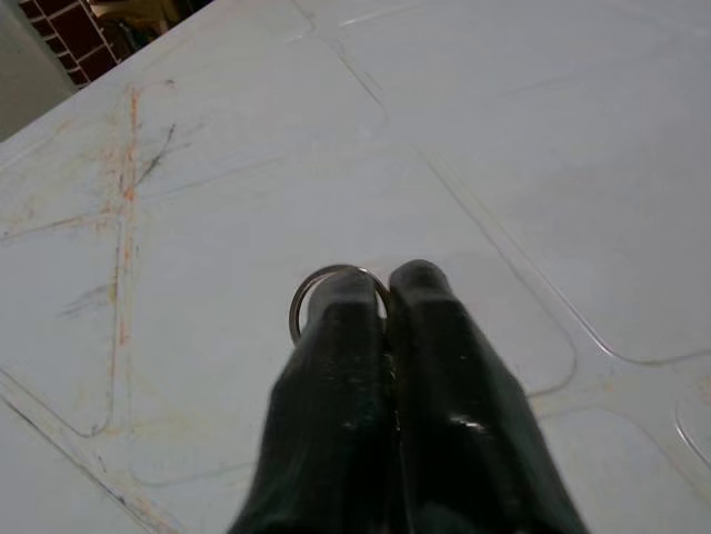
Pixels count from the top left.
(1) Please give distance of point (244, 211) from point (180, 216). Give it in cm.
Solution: 2.7cm
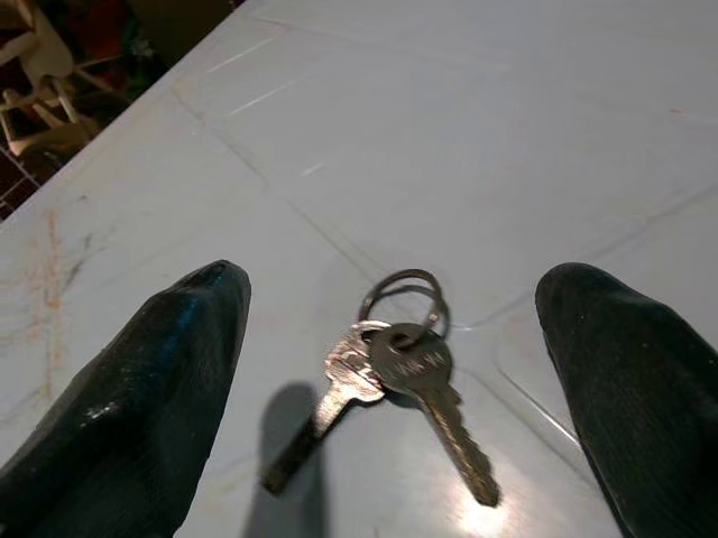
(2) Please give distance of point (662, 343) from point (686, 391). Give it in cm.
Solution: 0.8cm
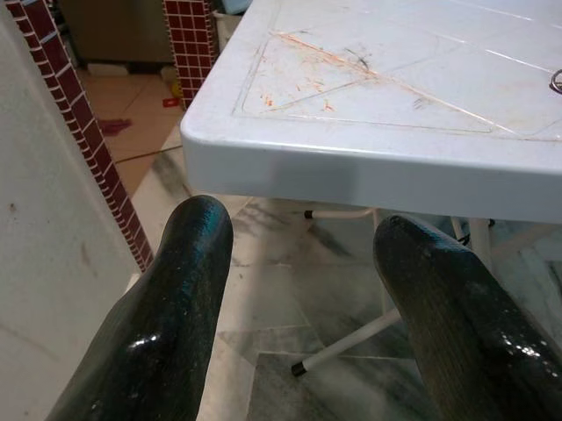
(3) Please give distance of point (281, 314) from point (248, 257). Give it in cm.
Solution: 20.6cm
